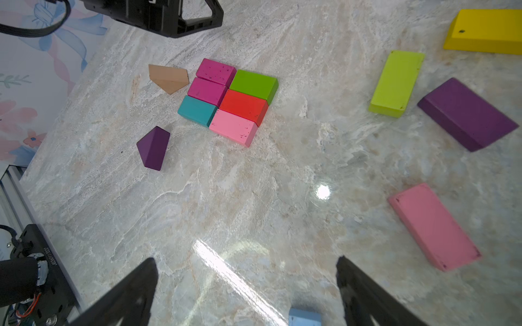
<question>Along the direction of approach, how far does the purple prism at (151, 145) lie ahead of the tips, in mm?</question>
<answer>179 mm</answer>
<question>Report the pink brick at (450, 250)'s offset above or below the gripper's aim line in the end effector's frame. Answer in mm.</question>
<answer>33 mm down</answer>
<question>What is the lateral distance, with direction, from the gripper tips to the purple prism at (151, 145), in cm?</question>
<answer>14.1 cm to the left</answer>
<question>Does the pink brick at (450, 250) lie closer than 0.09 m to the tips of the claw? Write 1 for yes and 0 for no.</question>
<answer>0</answer>
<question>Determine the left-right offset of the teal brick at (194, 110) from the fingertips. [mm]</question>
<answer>81 mm to the left</answer>
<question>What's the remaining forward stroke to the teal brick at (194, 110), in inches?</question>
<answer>8.0 in</answer>
